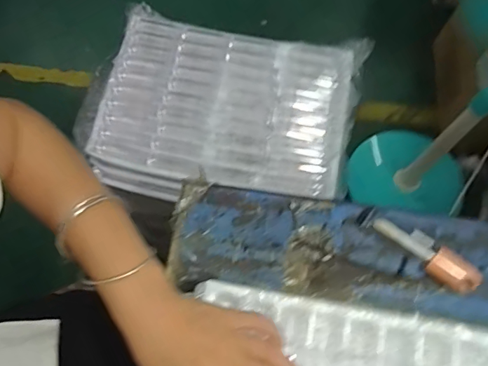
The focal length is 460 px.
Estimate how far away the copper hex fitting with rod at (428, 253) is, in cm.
44.6
